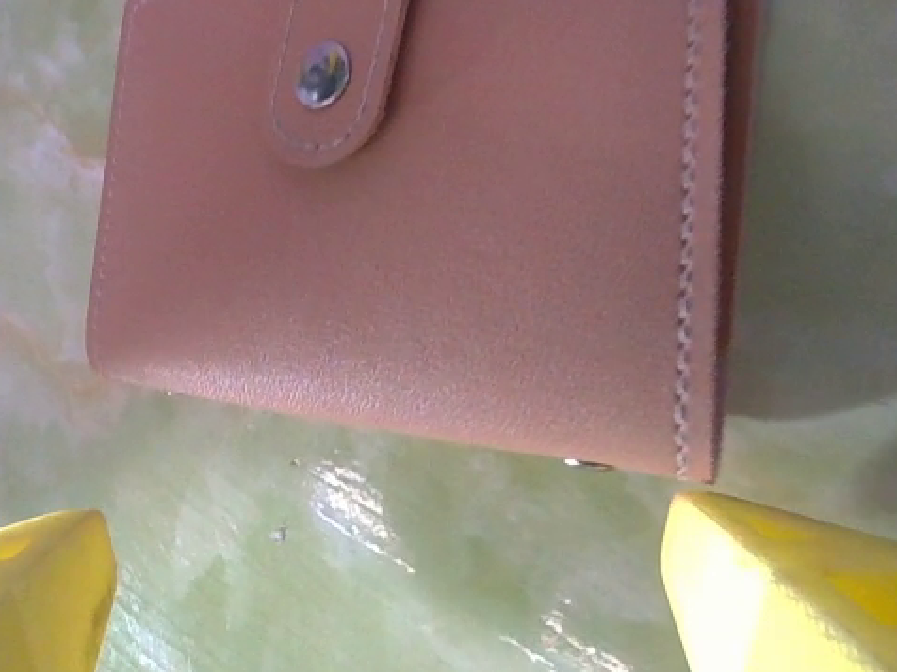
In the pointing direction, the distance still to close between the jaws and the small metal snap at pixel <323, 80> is 0.036 m.
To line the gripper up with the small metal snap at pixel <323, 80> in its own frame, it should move 0.009 m left and 0.050 m up.
